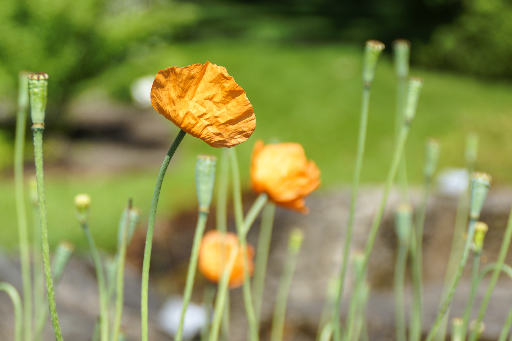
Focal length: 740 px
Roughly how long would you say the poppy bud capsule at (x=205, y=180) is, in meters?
0.022 meters.

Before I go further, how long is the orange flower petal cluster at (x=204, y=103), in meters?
0.040 meters.

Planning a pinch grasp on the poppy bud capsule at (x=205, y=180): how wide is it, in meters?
0.007 meters.

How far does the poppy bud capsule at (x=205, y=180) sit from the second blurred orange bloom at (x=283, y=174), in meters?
0.069 meters.

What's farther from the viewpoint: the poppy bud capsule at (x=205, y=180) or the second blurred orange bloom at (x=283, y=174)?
The second blurred orange bloom.

